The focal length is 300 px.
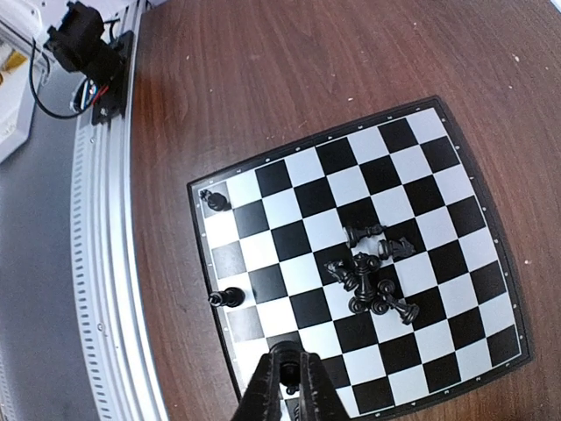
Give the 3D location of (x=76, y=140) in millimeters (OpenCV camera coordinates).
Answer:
(-346, -112, 403)

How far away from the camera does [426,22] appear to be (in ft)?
0.997

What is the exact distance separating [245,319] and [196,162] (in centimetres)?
18.3

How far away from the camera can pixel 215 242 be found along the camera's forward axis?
0.934 ft

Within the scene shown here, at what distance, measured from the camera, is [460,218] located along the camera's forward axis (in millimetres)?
234

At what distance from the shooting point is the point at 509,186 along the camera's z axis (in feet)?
0.791

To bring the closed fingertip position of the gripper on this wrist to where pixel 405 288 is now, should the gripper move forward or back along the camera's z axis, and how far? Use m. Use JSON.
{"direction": "forward", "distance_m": 0.141}

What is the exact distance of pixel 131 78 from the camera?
1.327 ft

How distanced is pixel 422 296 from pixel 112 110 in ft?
1.537

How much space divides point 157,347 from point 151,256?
106 mm

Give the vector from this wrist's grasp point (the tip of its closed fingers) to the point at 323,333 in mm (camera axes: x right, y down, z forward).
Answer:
(31, 54, 149)

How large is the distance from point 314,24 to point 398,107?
0.576 ft

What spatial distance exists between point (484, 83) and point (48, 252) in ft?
2.127

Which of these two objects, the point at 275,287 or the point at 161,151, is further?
the point at 161,151

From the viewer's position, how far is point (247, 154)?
0.316 meters

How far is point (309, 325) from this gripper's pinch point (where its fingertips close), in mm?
162

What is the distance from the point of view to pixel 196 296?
0.294 metres

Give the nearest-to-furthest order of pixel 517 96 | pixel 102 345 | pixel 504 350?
pixel 504 350
pixel 517 96
pixel 102 345

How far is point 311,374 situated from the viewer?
0.076m

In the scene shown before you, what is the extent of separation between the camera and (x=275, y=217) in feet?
0.904

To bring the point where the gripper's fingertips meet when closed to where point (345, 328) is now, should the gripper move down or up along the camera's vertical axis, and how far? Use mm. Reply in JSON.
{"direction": "down", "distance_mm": 48}

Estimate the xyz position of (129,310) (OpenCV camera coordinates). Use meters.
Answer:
(-0.186, 0.122, 0.310)

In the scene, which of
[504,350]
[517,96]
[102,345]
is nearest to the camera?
[504,350]

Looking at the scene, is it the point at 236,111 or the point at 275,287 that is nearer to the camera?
the point at 275,287

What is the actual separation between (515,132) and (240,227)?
1.023 ft

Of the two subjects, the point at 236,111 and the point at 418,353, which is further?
the point at 236,111

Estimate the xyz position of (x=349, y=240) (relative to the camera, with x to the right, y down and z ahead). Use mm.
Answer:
(53, 27, 239)
